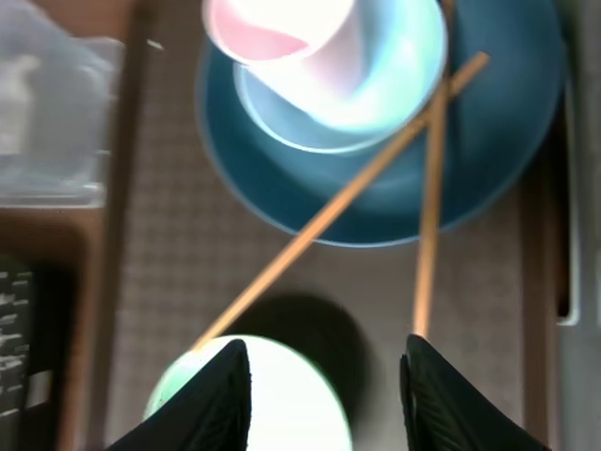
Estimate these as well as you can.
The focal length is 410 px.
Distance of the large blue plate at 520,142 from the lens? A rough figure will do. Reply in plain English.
From the lens, the large blue plate at 520,142 is about 20cm away.
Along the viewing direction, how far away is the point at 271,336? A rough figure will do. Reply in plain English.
The distance from the camera to the point at 271,336 comes out to 27cm.
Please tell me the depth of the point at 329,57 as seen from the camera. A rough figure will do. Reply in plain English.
The point at 329,57 has a depth from the camera of 20cm.
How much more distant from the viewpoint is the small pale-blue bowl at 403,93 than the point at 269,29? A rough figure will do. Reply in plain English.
Behind the point at 269,29, at a greater camera distance, sits the small pale-blue bowl at 403,93, by 4cm.
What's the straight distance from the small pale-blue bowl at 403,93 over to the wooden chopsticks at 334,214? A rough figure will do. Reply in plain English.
The direct distance between the small pale-blue bowl at 403,93 and the wooden chopsticks at 334,214 works out to 8cm.
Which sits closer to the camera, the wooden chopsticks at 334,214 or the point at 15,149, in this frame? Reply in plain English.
Of the two, the wooden chopsticks at 334,214 and the point at 15,149, the one nearest the camera is the wooden chopsticks at 334,214.
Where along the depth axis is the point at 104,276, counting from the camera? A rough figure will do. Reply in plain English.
The estimated depth of the point at 104,276 from the camera is 31cm.
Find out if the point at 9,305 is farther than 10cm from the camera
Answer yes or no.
Yes.
